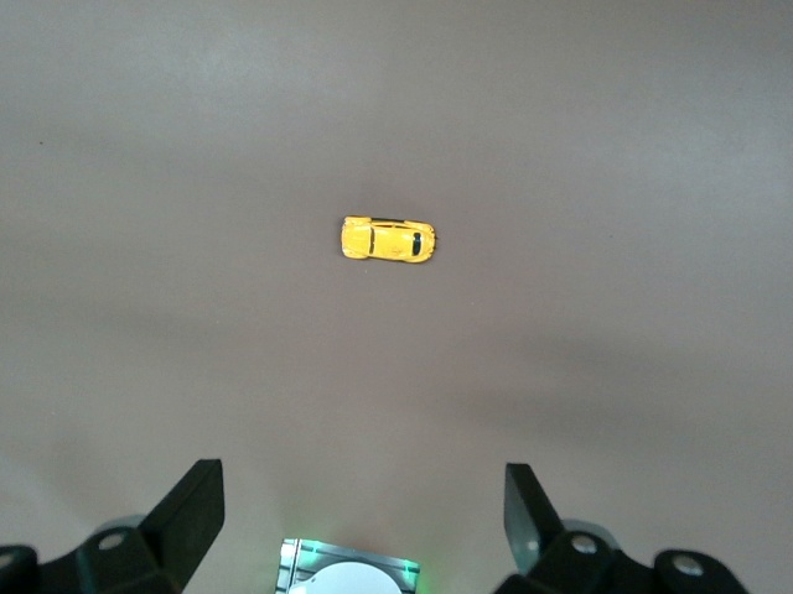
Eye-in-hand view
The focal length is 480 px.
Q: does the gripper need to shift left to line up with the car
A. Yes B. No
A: A.
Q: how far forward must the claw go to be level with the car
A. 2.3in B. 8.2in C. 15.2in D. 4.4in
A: C.
